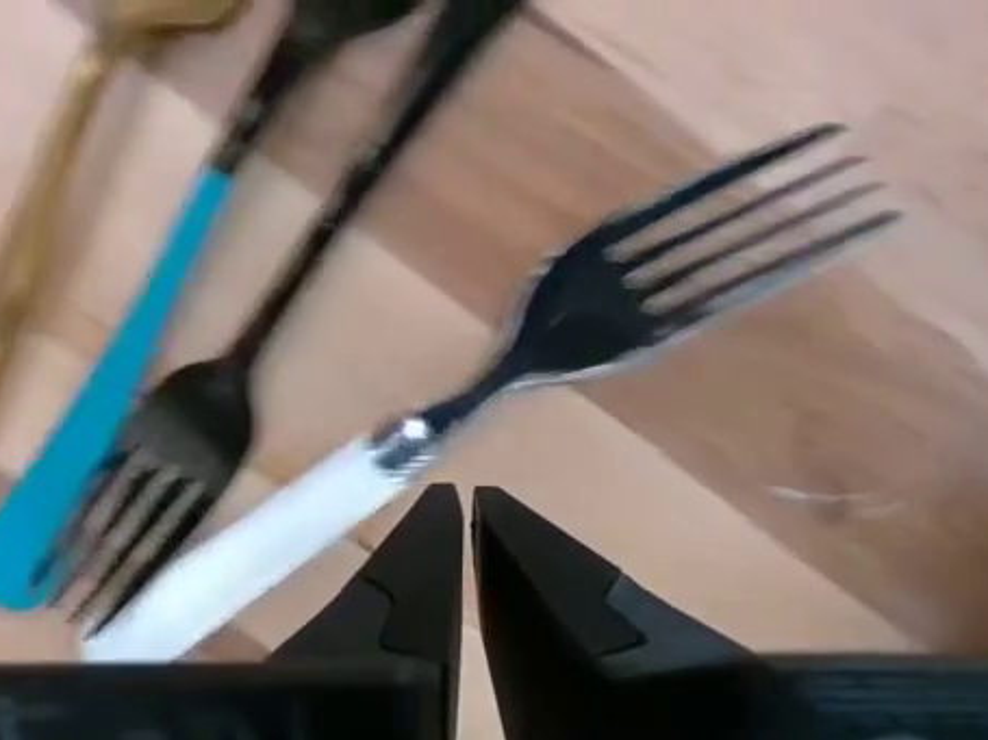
(1) From the viewpoint of someone standing in front of the camera but facing toward the lens, on which side, left or right, does the shiny fork @ (x=632, y=289) sit relative to the gold fork @ (x=5, y=313)?
Solution: Left
(2) Suppose the white handle is slid to the right in the camera's view while the gripper stays still. Relative to the gripper, is the white handle moving toward it or away from it?
Solution: Toward it
(3) If the robot shifts sideways to the camera's left, does it go away from or toward the white handle?
Solution: Toward
(4) If the image were mirrored left-to-right, which side would the shiny fork @ (x=632, y=289) be on relative to the gold fork @ (x=5, y=313), right or left?
Solution: Left
(5) Viewing this photo on a small screen that starts at the top and scrolls down, which of the white handle or the gold fork @ (x=5, y=313) comes into view first?
Solution: The gold fork
